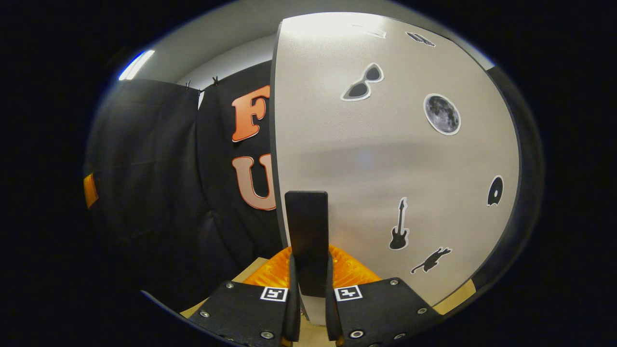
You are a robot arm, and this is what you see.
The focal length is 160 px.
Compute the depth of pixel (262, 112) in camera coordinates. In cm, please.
61.4

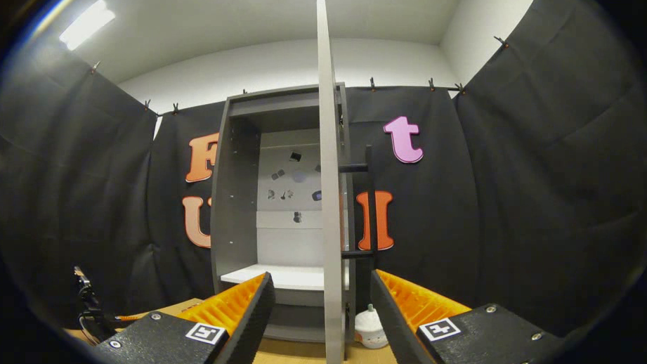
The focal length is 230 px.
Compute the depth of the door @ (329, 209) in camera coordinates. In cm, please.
18.7

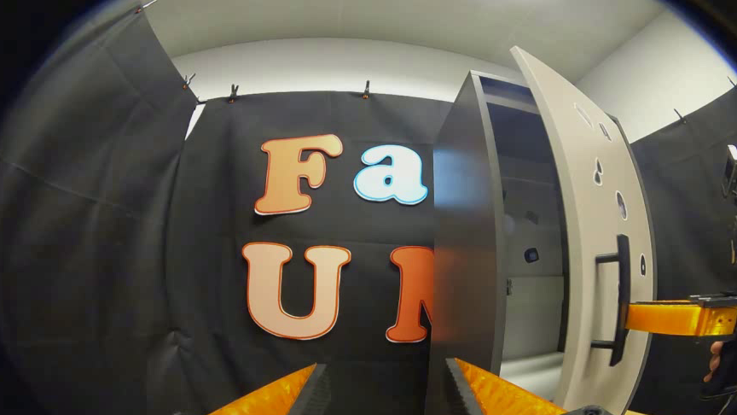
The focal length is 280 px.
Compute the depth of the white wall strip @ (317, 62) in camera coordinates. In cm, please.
164.5

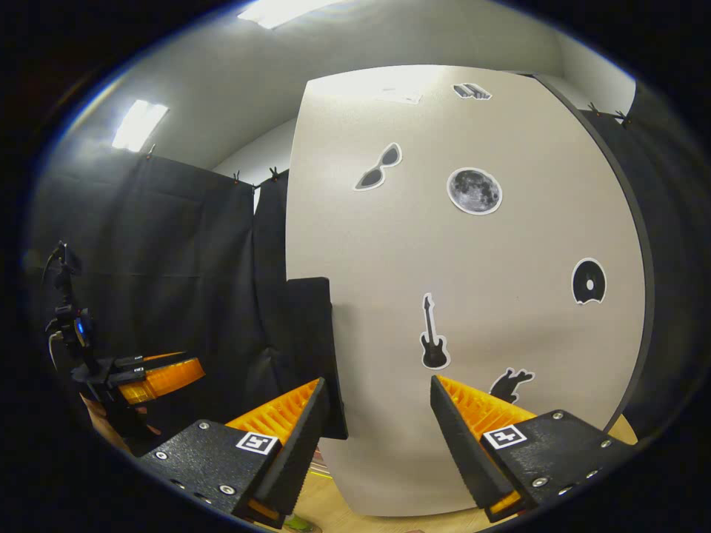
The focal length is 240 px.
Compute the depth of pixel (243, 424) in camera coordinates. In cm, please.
8.1

